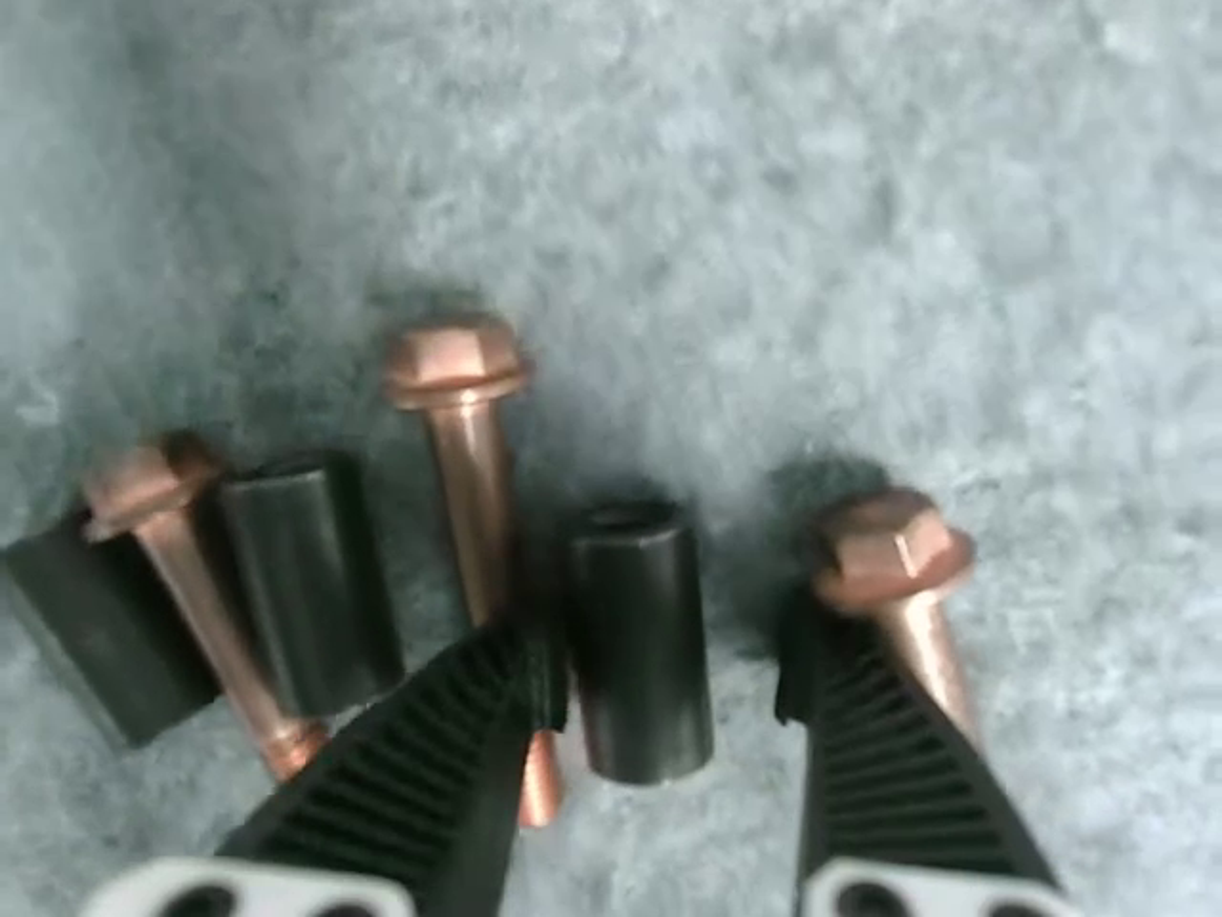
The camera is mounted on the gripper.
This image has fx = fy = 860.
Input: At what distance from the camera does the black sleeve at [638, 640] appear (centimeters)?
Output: It's roughly 10.2 centimeters from the lens.
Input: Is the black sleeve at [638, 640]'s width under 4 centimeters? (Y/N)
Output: Y
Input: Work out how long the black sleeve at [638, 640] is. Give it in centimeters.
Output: Probably 3.5 centimeters.
